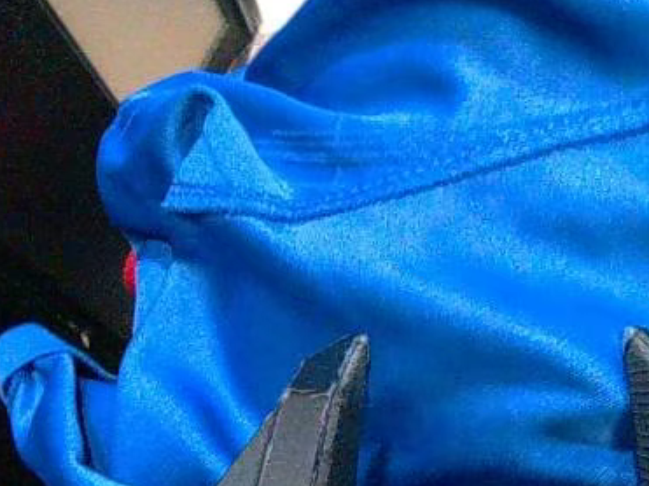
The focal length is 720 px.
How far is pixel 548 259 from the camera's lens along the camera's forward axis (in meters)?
0.11

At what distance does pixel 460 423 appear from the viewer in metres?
0.11

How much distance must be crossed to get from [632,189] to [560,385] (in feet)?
0.11

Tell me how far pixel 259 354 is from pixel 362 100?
0.172 feet

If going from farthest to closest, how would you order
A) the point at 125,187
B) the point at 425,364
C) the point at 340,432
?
the point at 125,187
the point at 425,364
the point at 340,432

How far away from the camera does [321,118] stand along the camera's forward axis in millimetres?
137

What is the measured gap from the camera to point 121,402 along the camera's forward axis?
0.14 metres

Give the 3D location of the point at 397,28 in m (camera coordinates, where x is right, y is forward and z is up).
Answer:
(0.014, 0.137, 0.041)

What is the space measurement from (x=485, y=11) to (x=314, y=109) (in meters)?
0.04

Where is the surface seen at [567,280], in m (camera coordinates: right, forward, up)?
(0.039, 0.112, -0.006)

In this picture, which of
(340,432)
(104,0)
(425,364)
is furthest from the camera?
(104,0)

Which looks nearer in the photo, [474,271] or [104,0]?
[474,271]

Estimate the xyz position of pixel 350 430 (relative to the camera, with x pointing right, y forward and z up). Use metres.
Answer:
(0.004, 0.095, -0.025)

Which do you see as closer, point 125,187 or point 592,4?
point 592,4

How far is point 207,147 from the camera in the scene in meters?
0.14

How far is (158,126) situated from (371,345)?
0.232 feet

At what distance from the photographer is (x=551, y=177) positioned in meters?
0.12

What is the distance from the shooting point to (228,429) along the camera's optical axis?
128 millimetres

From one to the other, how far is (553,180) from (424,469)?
0.05 metres

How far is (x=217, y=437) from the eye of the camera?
12.7 centimetres

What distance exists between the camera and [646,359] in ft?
0.31

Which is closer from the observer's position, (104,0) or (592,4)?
(592,4)

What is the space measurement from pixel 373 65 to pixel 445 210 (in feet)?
0.12
